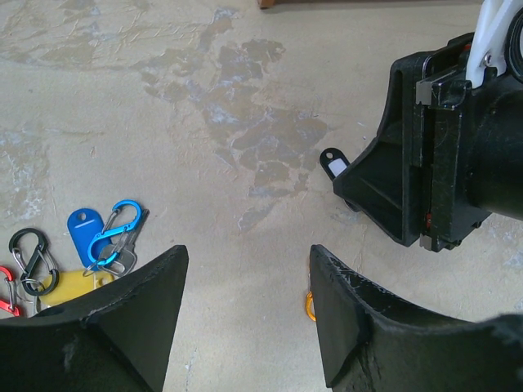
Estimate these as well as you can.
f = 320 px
left or right from the fingertips to the blue carabiner at (113, 232): left
fingertip-to-blue tag at (83, 229) lateral offset (inches): 5 to the left
forward fingertip travel left to the blue tag at (83, 229) (inches): 2
fingers to the blue carabiner at (113, 232) forward along the gripper's axis (inches): 2
